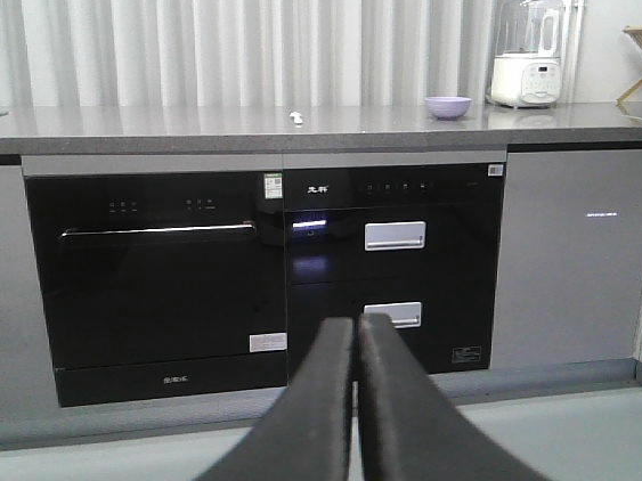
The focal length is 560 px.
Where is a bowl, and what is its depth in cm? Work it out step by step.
Location: (449, 108)
Opposite edges: (428, 108), (468, 108)
Size in the image = 468 - 428 = 40 px
Physical size: about 11.1 cm
Distance = focal length * physical size / size in the image = 560 * 11.1 / 40 = 155.4 cm
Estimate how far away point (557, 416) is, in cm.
164.0
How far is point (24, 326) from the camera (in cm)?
139.4
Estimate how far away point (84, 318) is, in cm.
141.3
